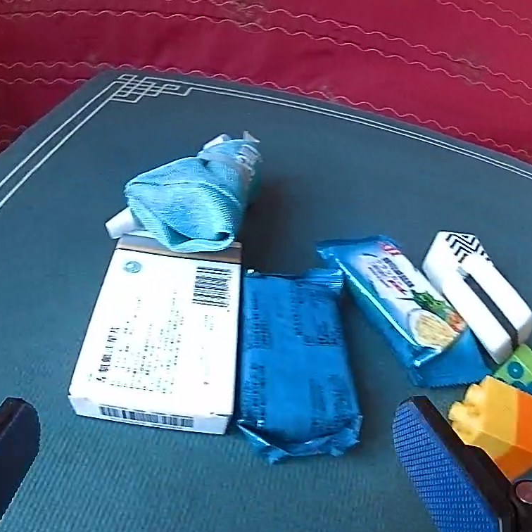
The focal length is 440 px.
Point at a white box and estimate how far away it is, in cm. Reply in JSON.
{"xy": [160, 340], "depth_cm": 18.0}
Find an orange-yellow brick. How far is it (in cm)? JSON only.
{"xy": [504, 425], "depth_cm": 15.0}
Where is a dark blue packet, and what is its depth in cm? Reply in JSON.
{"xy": [297, 362], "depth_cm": 17.6}
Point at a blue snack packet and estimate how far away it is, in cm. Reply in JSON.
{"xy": [402, 316], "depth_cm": 20.1}
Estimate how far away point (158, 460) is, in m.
0.163
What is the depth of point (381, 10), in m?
0.460
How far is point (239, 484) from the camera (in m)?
0.158
